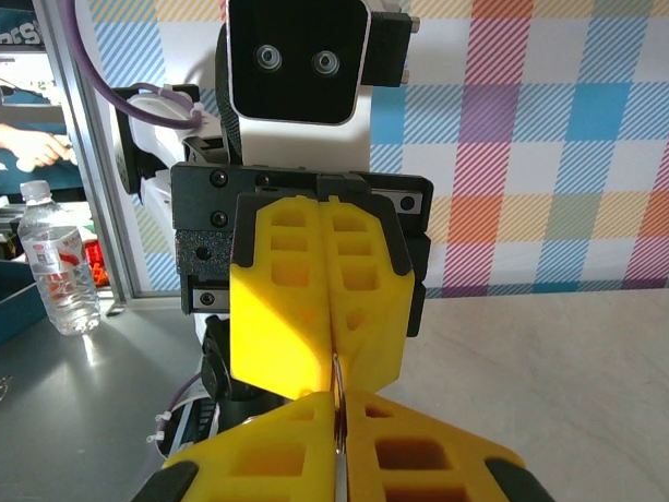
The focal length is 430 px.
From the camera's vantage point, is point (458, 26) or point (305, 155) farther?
point (458, 26)

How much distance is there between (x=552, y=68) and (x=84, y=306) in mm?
782

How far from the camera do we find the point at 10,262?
2.354 feet

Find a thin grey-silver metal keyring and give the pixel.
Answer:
(339, 419)

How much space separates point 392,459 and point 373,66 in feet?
0.394

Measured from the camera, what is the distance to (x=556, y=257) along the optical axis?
0.776m

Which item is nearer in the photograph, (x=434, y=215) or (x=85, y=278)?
(x=85, y=278)

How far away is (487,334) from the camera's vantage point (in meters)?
0.635

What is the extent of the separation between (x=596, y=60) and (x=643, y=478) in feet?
1.834

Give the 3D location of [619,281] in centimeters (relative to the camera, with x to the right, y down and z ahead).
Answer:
(54.0, 5.7, 80.7)

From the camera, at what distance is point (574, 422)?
48.2cm

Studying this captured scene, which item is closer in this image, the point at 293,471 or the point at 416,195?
the point at 293,471

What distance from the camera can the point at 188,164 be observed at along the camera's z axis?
0.502 ft

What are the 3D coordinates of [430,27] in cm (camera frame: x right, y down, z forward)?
(13.5, -31.4, 60.3)

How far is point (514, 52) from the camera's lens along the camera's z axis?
62.4cm

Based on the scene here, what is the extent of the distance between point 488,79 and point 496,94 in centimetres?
2.6

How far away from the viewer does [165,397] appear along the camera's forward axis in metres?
0.525

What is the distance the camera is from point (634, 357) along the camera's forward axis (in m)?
0.581
